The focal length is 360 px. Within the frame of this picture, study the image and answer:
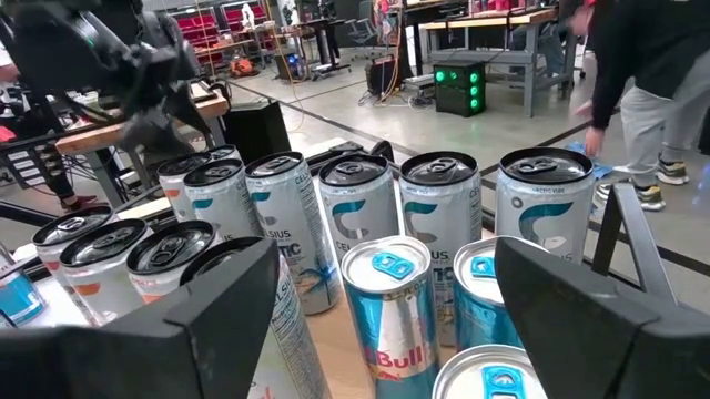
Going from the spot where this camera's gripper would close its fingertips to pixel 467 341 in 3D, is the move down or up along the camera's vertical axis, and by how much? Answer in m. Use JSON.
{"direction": "down", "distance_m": 0.059}

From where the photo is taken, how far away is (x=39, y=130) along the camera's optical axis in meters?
1.699

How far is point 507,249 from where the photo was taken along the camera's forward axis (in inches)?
3.91

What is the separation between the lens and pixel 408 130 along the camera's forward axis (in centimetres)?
321.7

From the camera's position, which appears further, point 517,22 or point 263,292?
point 517,22

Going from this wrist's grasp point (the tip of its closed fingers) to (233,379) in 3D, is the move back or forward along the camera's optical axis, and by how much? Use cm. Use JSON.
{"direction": "back", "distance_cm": 3.5}

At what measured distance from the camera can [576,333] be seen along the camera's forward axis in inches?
2.91

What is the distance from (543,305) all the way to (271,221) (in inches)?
9.95

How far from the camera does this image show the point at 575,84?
11.643ft

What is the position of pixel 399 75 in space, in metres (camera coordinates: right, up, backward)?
(0.532, 1.415, -4.172)

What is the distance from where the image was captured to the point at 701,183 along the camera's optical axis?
1.773 m

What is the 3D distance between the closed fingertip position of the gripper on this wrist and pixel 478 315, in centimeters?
9.1

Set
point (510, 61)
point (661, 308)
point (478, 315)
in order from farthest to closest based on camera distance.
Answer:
point (510, 61)
point (478, 315)
point (661, 308)

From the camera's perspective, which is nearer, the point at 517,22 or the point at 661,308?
the point at 661,308

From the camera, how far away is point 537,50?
2.889m

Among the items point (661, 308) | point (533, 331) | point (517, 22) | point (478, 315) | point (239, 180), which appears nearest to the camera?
point (661, 308)

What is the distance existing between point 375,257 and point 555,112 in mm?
3315

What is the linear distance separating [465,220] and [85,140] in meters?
1.809

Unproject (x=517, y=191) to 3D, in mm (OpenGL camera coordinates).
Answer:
(98, 4, -214)

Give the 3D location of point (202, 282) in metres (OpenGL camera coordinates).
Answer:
(-0.032, -0.018, -0.075)

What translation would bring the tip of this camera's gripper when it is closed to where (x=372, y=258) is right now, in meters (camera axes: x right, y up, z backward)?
(0.000, -0.017, -0.100)

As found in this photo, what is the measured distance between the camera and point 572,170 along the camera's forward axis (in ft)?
0.697

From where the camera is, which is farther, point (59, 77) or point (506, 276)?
point (59, 77)

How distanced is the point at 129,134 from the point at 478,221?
0.387m

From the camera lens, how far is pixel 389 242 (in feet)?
0.724

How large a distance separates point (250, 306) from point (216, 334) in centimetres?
1.6

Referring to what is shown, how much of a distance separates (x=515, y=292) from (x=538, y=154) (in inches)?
6.67
